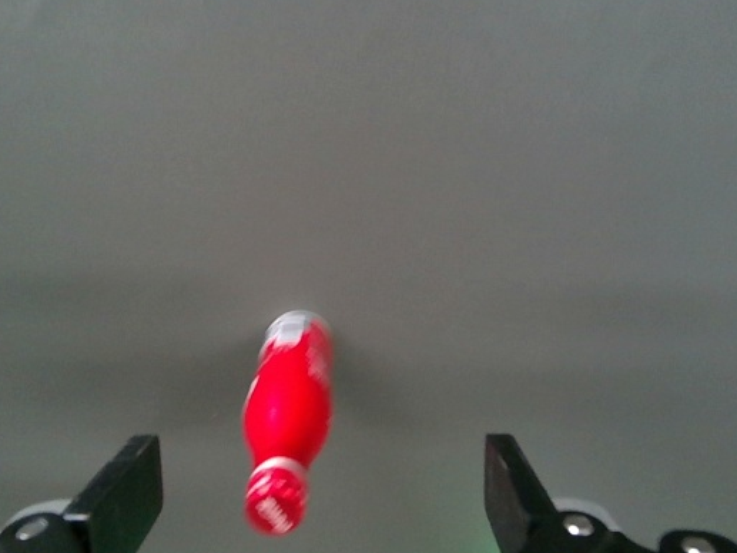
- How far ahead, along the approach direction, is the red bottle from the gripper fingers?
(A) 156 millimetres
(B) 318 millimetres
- (A)
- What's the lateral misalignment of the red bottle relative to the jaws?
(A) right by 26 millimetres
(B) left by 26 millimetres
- (B)
